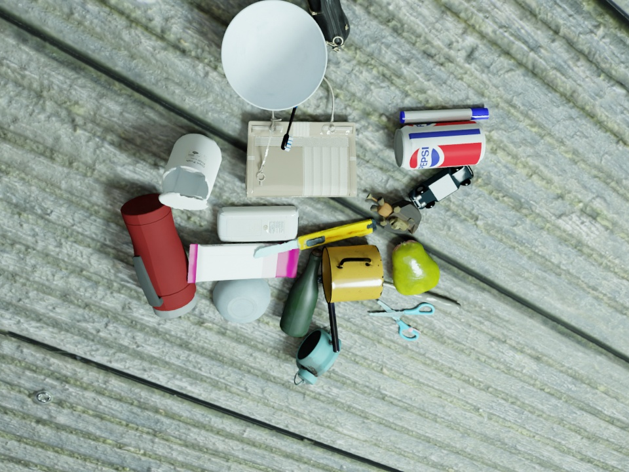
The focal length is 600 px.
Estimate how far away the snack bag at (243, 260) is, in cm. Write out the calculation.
Edge pixels: (187, 263), (297, 262)
Actual size across the view ≈ 18.8 cm
Size in pixels = √((297 - 187)² + (263 - 262)²) = 110 px
Depth = focal length · actual size / size in pixels = 600 · 18.8 / 110 = 102.5 cm
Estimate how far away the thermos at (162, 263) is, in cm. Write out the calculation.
Edge pixels: (140, 195), (176, 317)
Actual size across the view ≈ 20.9 cm
Size in pixels = √((176 - 140)² + (317 - 195)²) = 127 px
Depth = focal length · actual size / size in pixels = 600 · 20.9 / 127 = 98.7 cm
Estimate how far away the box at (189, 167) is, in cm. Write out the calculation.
Edge pixels: (201, 134), (177, 209)
Actual size across the view ≈ 11.8 cm
Size in pixels = √((201 - 177)² + (209 - 134)²) = 79 px
Depth = focal length · actual size / size in pixels = 600 · 11.8 / 79 = 89.6 cm
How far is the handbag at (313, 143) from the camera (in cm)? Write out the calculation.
Edge pixels: (324, 78), (324, 197)
Actual size across the view ≈ 18.6 cm
Size in pixels = 197 - 78 = 119 px
Depth = focal length · actual size / size in pixels = 600 · 18.6 / 119 = 93.8 cm
